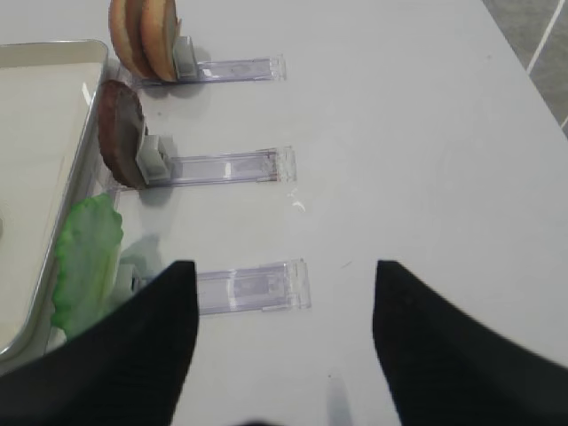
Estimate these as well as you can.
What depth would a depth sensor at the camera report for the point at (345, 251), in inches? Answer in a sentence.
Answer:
The estimated depth of the point at (345, 251) from the camera is 14.2 in.
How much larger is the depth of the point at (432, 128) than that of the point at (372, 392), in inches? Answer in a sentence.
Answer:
The camera's distance to the point at (432, 128) is greater than its distance to the point at (372, 392) by 5.7 in.
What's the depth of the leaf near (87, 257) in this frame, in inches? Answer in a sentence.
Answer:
The camera sees the leaf near (87, 257) at a depth of 10.7 in.
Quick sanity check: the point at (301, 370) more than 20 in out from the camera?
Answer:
no
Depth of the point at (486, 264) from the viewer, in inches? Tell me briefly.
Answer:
The depth of the point at (486, 264) is 13.8 in.
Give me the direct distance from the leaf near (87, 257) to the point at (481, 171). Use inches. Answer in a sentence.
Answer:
Between the leaf near (87, 257) and the point at (481, 171), the distance is 13.4 in.
